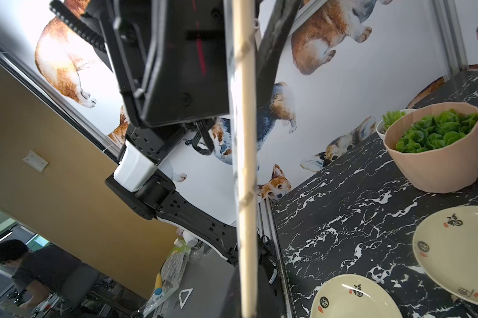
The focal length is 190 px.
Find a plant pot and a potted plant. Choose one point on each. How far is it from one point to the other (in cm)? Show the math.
Plant pot: pixel (443, 170), depth ≈ 32.9 cm
Potted plant: pixel (390, 116), depth ≈ 44.1 cm
Difference across the image ≈ 11.6 cm
Depth difference = 44.1 − 32.9 = 11.2 cm
Total distance = √(difference across the image² + depth difference²) = √(11.6² + 11.2²) = 16.1 cm
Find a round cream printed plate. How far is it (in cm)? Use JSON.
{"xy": [471, 243], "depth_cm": 29.4}
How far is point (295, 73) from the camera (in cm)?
58.5
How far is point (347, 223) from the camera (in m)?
0.465
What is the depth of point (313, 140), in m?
0.683
